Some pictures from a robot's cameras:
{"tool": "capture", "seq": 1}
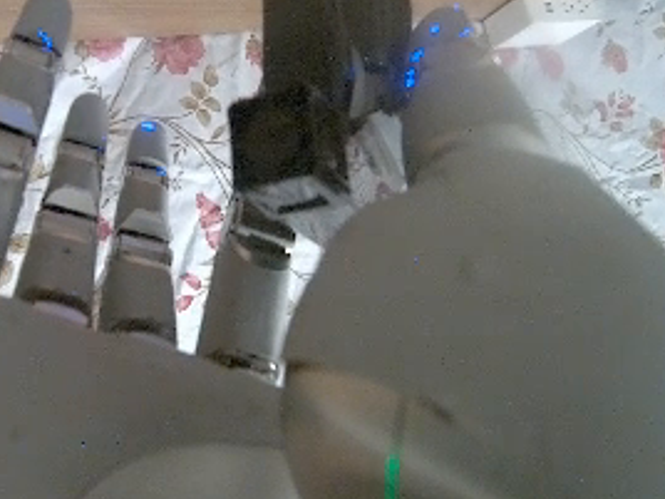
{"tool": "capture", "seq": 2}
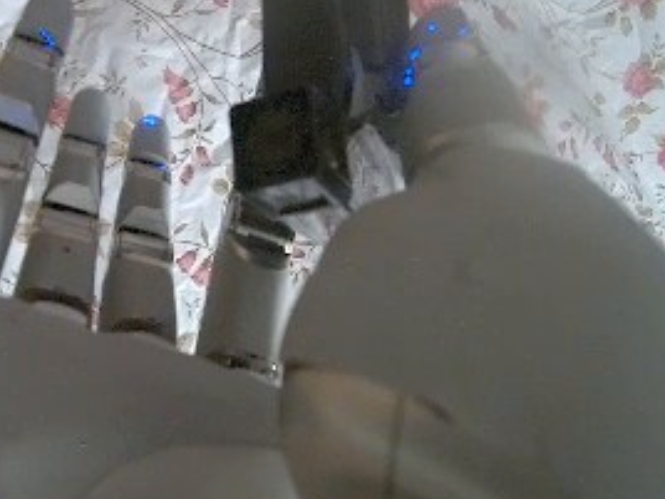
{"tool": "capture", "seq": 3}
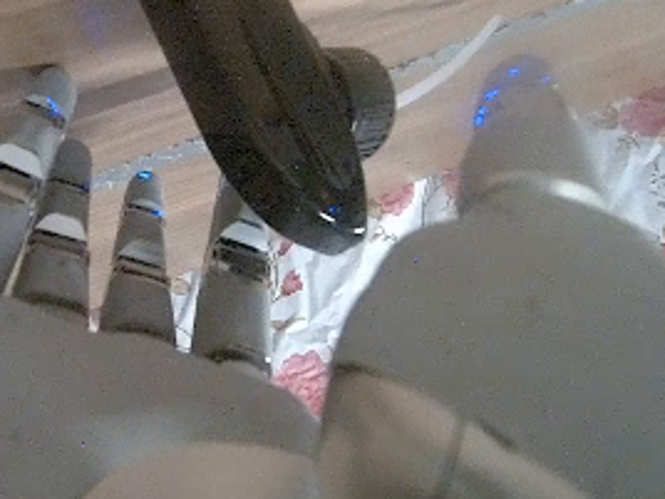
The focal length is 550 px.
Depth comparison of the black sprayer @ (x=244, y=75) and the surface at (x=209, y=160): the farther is the surface at (x=209, y=160).
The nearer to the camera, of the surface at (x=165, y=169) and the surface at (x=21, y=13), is the surface at (x=21, y=13).
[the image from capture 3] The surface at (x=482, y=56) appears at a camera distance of 333 mm.
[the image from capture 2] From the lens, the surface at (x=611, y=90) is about 909 mm away.
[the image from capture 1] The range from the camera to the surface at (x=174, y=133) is 569 mm.
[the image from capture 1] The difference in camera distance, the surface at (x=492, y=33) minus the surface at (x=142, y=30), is 279 mm.
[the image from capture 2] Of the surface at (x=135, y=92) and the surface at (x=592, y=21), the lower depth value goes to the surface at (x=135, y=92).
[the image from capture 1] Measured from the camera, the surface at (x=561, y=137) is 894 mm away.
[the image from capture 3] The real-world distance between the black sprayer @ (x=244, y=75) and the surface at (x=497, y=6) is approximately 202 mm.
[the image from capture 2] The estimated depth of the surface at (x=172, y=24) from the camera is 557 mm.
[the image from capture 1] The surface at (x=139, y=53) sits 574 mm from the camera.
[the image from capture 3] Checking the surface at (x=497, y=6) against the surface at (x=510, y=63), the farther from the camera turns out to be the surface at (x=510, y=63).
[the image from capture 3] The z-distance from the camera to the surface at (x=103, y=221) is 293 mm.
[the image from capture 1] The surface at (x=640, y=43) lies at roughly 914 mm from the camera.
